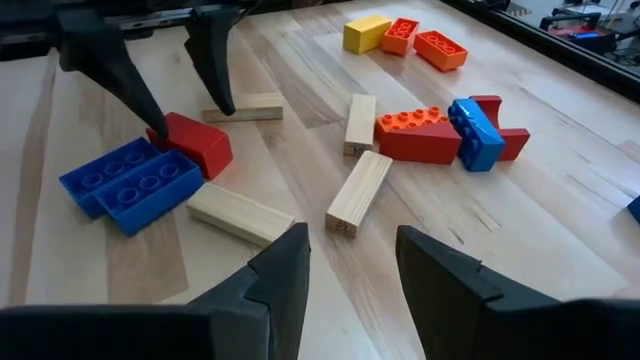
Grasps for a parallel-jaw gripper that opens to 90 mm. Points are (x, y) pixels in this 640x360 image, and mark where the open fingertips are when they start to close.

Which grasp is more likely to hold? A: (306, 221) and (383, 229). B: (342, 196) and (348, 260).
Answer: A

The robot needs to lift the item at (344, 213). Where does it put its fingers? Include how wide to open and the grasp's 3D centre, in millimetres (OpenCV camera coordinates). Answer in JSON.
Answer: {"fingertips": [[333, 183], [389, 205]], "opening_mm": 47, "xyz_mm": [26, 10, 256]}

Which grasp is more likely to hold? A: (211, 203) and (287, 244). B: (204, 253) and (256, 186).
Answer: B

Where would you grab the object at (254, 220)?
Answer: [[221, 246], [258, 197]]

